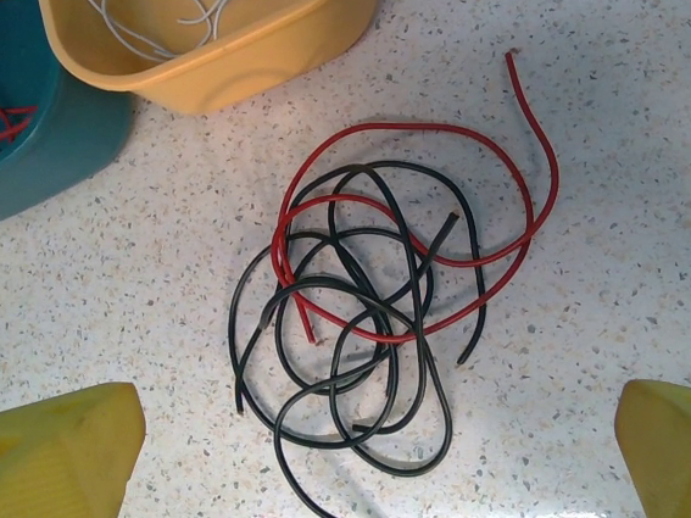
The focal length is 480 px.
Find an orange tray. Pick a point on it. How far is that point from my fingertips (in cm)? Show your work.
Where the fingertips would meet: pixel (378, 407), depth ≈ 9.3 cm
Orange tray: pixel (283, 49), depth ≈ 21.9 cm
Ahead = object depth − fingertip depth = 21.9 − 9.3 = 12.6 cm
Right of the fingertips ≈ -4.2 cm
Down from the fingertips ≈ -11.8 cm
Total distance = √(ahead² + right² + down²) = √(12.6² + (-4.2)² + (-11.8)²) = 17.8 cm
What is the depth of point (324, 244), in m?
0.243
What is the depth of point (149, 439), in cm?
25.6
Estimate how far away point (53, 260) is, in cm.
28.9
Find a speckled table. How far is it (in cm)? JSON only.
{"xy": [662, 116], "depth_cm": 21.4}
